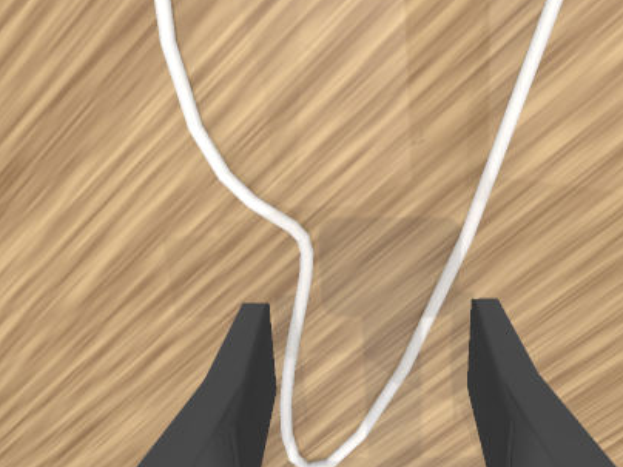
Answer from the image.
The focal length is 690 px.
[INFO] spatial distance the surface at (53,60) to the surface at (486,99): 10.1 cm
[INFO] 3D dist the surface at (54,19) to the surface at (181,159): 4.1 cm
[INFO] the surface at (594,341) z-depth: 18.2 cm
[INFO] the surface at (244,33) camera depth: 16.1 cm
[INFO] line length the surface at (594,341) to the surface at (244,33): 12.1 cm
